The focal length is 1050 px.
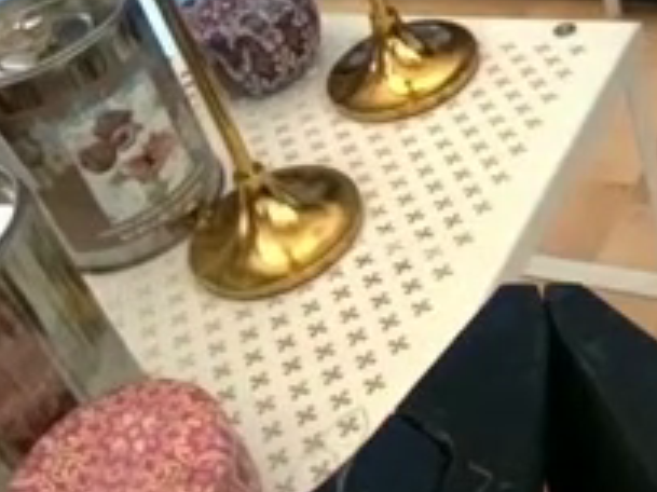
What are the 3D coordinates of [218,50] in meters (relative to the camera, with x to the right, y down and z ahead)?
(-0.046, -0.085, 0.454)

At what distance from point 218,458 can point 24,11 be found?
20.6cm

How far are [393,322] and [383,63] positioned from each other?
139 millimetres

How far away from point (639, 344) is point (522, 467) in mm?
25

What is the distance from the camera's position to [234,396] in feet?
1.138

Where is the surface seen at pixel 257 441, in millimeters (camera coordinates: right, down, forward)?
(-20, 59, 330)

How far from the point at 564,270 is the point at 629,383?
484 millimetres

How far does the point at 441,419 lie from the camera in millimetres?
75

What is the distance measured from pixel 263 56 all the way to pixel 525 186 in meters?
0.144

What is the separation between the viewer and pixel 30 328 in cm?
30.2

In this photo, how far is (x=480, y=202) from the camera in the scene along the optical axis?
14.70 inches

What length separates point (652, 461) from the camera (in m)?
0.068

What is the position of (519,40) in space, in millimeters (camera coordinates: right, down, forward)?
(83, -89, 442)

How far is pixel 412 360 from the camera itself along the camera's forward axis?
331 millimetres

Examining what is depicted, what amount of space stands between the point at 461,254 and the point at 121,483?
0.137 metres

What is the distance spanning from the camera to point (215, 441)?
0.280 meters

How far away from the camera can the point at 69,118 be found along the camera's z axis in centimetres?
37.4

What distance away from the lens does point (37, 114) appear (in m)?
0.371
